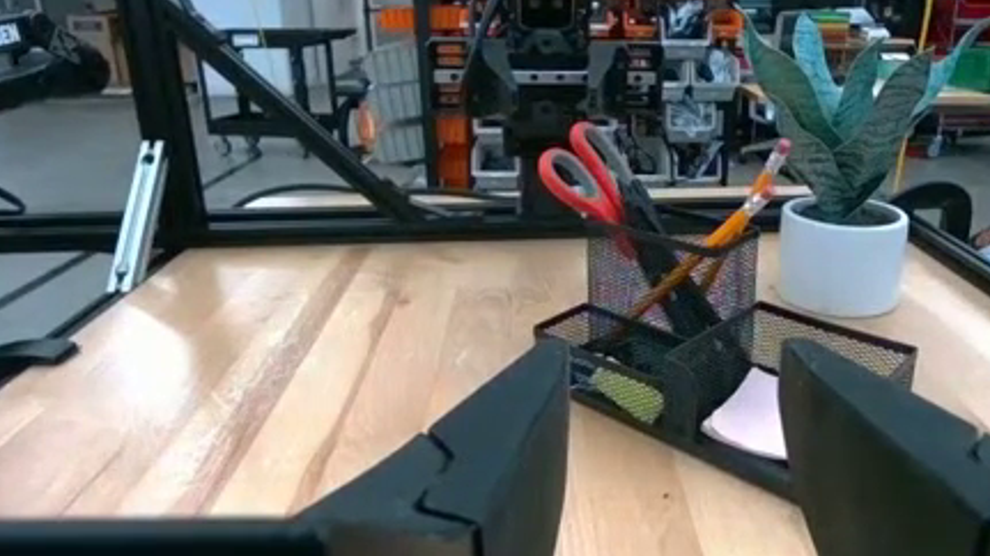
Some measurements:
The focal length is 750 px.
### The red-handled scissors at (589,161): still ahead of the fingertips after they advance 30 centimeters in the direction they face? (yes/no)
Yes

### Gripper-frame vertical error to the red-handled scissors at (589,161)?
Down: 6.8 centimeters

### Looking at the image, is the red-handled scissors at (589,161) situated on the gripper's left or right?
Left

